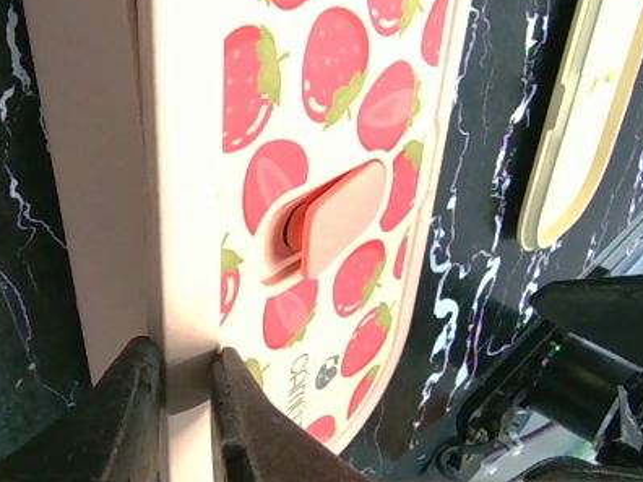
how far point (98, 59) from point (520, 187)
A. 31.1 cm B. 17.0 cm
A. 31.1 cm
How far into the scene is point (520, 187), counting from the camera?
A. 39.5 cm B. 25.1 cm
A. 39.5 cm
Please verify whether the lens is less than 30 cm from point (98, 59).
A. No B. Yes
B. Yes
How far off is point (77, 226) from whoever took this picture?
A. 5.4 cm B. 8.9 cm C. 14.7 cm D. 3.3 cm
C. 14.7 cm
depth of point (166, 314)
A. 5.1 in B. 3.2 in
A. 5.1 in
